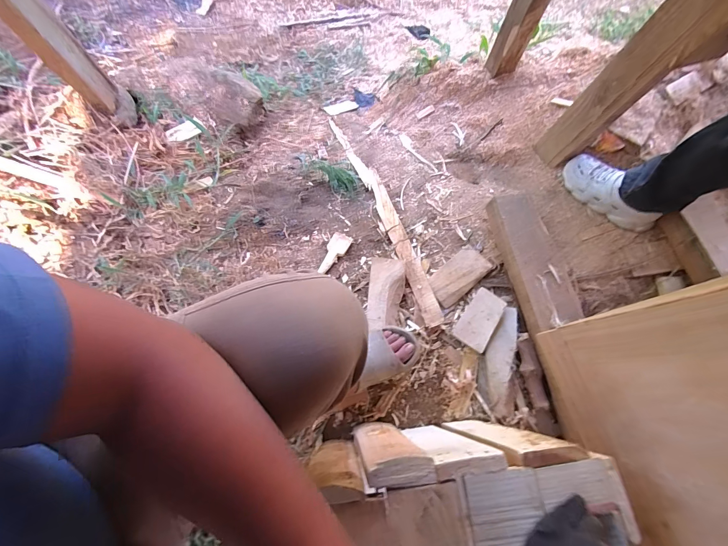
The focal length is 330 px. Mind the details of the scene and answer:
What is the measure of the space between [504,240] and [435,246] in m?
0.18

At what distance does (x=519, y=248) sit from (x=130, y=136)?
3.677ft

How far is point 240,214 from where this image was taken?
2.993 feet

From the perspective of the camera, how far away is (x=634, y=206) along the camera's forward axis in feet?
2.89

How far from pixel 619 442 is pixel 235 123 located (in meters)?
1.25

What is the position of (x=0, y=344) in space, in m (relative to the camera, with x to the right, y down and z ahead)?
(-0.181, 0.036, 0.165)

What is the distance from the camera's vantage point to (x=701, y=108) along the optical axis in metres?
1.03

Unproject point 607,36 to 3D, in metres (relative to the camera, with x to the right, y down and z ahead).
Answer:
(1.315, -1.277, 1.779)

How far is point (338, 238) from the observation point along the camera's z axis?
90.8cm

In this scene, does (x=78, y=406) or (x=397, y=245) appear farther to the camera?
(x=397, y=245)

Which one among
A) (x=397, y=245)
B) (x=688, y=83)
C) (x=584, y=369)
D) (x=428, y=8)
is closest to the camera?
(x=584, y=369)

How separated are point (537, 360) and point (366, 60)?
4.653 ft

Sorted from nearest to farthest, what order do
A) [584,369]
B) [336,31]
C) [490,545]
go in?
[490,545]
[584,369]
[336,31]

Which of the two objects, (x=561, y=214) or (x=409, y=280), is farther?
(x=561, y=214)

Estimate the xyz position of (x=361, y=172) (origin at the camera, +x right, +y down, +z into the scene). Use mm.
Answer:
(-6, -327, 1071)

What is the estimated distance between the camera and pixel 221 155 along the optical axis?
3.294ft

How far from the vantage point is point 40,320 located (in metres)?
0.18

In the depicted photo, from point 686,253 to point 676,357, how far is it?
1.943 feet

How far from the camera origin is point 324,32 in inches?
62.39

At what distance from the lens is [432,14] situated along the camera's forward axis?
71.43 inches

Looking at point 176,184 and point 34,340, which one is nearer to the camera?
point 34,340

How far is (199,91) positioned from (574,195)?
3.949 feet

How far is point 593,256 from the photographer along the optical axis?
3.044 feet
